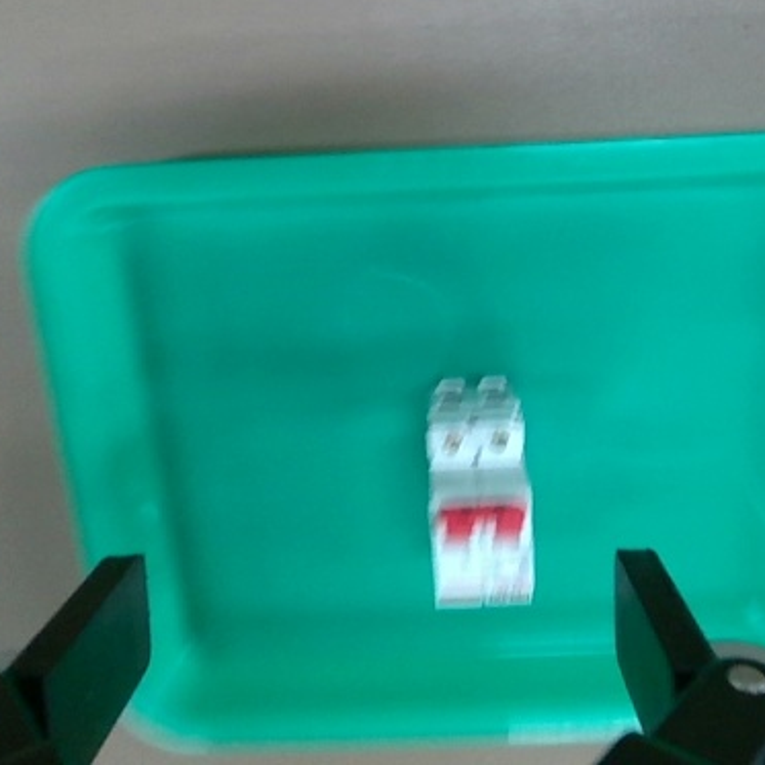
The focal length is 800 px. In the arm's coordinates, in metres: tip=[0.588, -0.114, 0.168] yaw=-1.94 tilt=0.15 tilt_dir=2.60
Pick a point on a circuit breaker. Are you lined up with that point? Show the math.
Circuit breaker: at (480, 491)
Going straight down, the gripper lands at: (413, 310)
Offset right in the picture ≈ 0.025 m
Offset up in the picture ≈ -0.048 m
Picture right, in the arm's axes = (cos(yaw), sin(yaw)) = (cos(-1.94), sin(-1.94)) = (-0.361, -0.933)
Picture up, in the arm's axes = (-sin(yaw), cos(yaw)) = (0.933, -0.361)
Move = offset right · picture right + offset up · picture up = 0.025 · (-0.361, -0.933) + (-0.048) · (0.933, -0.361) = (-0.054, -0.006) m
New position = tip + move = (0.588, -0.114) + (-0.054, -0.006) = (0.534, -0.120) m
Length of the move = √((-0.054)² + (-0.006)²) = 0.054 m
Lined up (within 0.02 m)? 0.054 ≥ 0.02, so no
